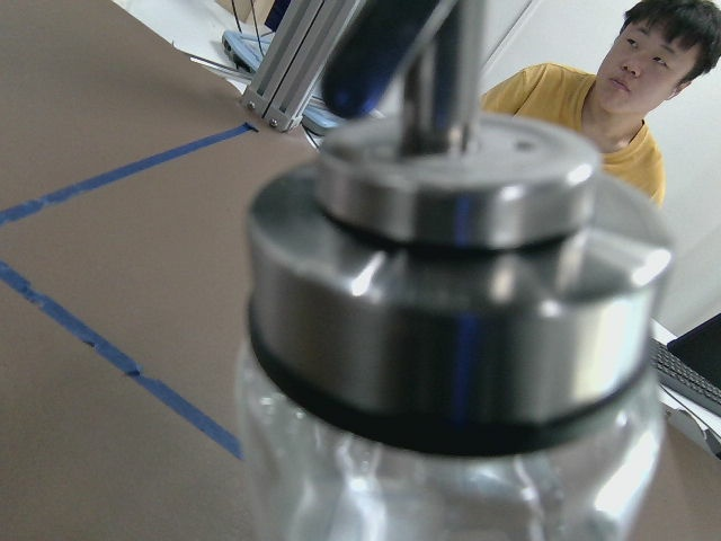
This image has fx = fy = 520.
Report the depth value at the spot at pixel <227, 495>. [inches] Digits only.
10.6
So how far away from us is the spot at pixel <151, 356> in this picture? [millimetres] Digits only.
306
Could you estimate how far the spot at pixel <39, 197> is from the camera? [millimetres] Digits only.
347
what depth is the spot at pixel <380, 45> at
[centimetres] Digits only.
21.2
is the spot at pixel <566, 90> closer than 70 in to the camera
Yes
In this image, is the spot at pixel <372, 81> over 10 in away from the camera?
No
